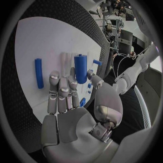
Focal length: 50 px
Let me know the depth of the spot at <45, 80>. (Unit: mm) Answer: About 92 millimeters
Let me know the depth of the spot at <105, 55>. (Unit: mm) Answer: About 398 millimeters
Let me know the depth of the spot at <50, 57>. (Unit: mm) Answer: About 86 millimeters
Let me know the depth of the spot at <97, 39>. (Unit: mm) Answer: About 201 millimeters
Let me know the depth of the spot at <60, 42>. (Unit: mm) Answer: About 89 millimeters
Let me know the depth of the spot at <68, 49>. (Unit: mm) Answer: About 110 millimeters
